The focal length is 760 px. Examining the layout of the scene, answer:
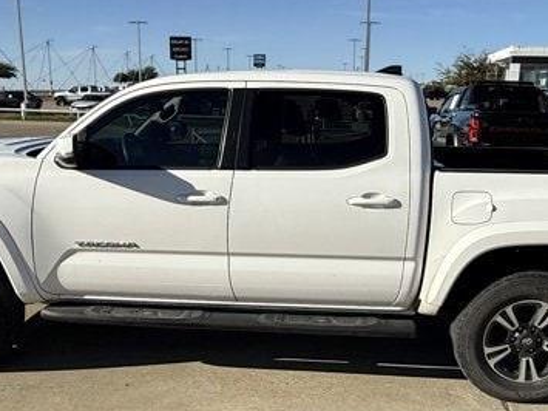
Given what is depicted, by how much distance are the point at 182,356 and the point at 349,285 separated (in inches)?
55.9

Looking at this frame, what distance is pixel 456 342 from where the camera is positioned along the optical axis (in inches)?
172

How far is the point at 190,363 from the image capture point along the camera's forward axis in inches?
195

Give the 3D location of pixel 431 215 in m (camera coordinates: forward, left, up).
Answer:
(4.23, -0.89, -0.06)

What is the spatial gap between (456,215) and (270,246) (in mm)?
1063

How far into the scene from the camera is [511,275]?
428cm

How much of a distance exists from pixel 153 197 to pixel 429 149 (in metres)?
1.61

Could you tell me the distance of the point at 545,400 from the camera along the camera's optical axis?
436 centimetres

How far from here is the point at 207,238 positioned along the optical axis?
4400mm

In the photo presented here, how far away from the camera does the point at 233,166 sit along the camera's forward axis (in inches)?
173

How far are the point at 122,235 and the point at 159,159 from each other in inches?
19.6

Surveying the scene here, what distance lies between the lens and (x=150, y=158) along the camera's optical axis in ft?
14.9

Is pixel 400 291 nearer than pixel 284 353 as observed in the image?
Yes

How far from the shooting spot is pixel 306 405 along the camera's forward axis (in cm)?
430

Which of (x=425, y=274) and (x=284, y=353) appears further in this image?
(x=284, y=353)

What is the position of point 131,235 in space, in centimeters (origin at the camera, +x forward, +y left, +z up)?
(445, 83, -18)

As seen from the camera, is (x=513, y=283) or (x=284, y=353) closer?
(x=513, y=283)

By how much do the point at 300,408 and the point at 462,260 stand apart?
1245 mm

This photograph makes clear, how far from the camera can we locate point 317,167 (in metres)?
4.35

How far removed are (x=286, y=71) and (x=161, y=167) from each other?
95cm

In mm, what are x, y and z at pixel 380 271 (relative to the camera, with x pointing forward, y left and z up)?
(4309, -611, -377)
